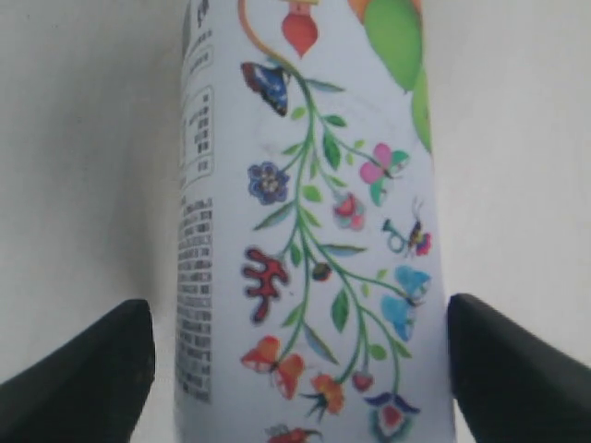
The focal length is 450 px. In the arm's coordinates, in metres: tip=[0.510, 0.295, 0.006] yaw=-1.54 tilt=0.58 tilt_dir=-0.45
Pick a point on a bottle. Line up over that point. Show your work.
Bottle: at (310, 339)
Where the gripper would land: (299, 330)
Gap right in the image ~ -0.009 m (as if seen from straight overhead; perspective puts the point's pixel right of the landing spot)
Gap up in the image ~ 0.002 m
Image right, in the arm's axes = (cos(yaw), sin(yaw)) = (cos(-1.54), sin(-1.54)) = (0.031, -1.000)
Image up, in the arm's axes = (-sin(yaw), cos(yaw)) = (1.000, 0.031)
Move = gap right * image right + gap up * image up = -0.009 * (0.031, -1.000) + 0.002 * (1.000, 0.031) = (0.002, 0.009) m
New position = tip + move = (0.510, 0.295) + (0.002, 0.009) = (0.512, 0.304) m
Length of the move = sqrt(0.002**2 + 0.009**2) = 0.009 m
Lined up to begin with (within 0.02 m)? 0.009 < 0.02, so yes
